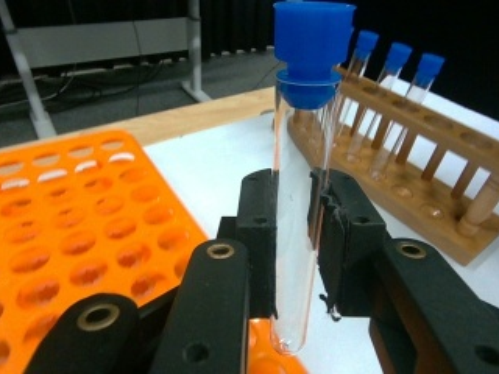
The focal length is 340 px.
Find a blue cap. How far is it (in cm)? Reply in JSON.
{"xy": [312, 24], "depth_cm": 5.7}
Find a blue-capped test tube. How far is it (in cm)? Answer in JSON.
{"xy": [399, 50], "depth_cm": 26.4}
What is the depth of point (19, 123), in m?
1.492
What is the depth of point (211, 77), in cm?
210.6
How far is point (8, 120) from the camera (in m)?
1.505
